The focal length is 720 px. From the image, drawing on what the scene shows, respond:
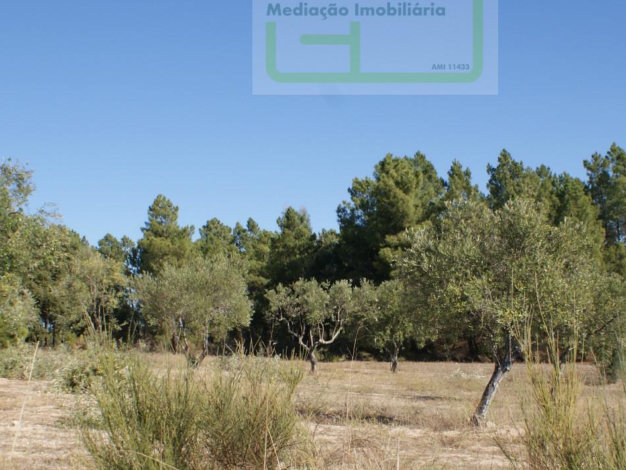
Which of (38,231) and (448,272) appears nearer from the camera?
(448,272)

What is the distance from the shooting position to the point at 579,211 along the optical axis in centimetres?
4392

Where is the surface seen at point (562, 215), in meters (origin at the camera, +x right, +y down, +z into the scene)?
(16.21, -1.22, 45.56)

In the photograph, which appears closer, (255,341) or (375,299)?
(255,341)

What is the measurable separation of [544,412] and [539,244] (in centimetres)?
979

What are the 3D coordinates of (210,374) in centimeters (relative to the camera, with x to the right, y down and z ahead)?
(-73, 100, 514)

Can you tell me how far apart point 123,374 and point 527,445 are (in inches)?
102

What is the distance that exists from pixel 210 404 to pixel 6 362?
74.1 ft

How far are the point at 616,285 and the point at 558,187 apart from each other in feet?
114

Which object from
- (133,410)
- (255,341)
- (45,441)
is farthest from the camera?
(45,441)

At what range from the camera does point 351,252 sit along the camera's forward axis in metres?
47.7

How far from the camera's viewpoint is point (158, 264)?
49872 millimetres

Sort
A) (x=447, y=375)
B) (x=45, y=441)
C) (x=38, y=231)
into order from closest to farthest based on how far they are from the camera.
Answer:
(x=45, y=441)
(x=38, y=231)
(x=447, y=375)

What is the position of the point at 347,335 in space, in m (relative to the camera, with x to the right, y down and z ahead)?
(1.80, 5.15, 36.28)

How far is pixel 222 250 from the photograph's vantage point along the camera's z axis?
50.3 meters

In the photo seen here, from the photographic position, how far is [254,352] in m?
5.84

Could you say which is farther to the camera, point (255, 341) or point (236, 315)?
point (236, 315)

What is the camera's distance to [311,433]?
5533mm

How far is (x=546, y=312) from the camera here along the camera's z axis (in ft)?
45.2

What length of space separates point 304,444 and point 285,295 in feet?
107

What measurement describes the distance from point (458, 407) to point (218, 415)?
537 inches

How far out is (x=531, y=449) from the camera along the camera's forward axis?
12.4 ft

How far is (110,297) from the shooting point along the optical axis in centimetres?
510
